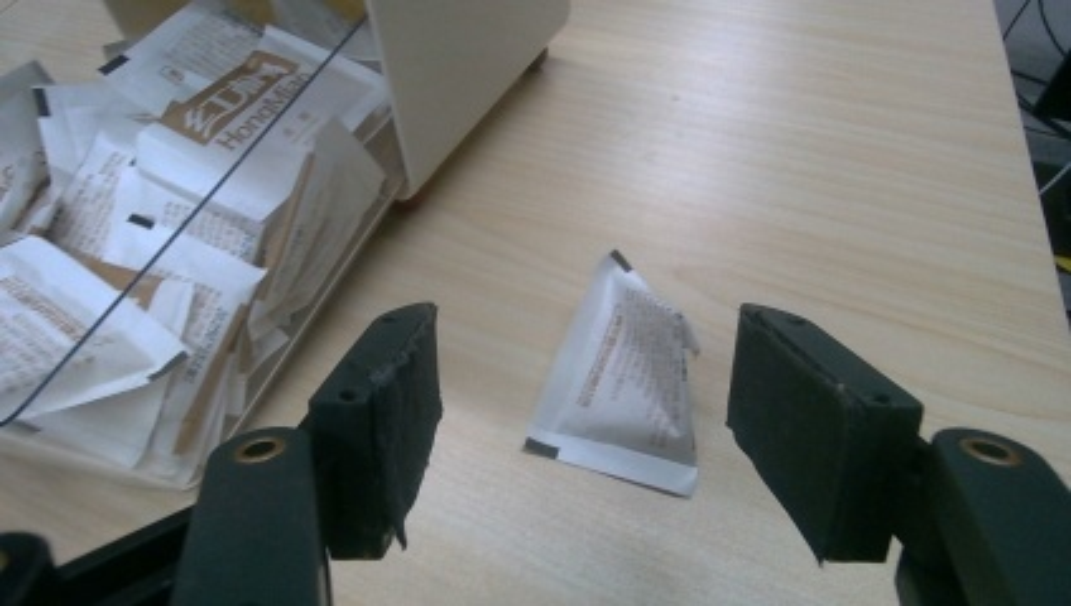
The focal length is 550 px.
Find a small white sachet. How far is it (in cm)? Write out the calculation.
Position in the image: (625, 372)
Opposite edges: (607, 472), (658, 300)
Span in pixels = sqrt((658 - 607)**2 + (472 - 300)**2) = 179 px
Real span ~ 5.0 cm
Distance from the camera = focal length * real span / span in pixels = 550 * 5.0 / 179 = 15.4 cm
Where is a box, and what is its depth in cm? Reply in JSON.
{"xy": [468, 64], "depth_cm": 20.6}
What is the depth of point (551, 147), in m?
0.249
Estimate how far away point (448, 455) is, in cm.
15.8
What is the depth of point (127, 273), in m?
0.147
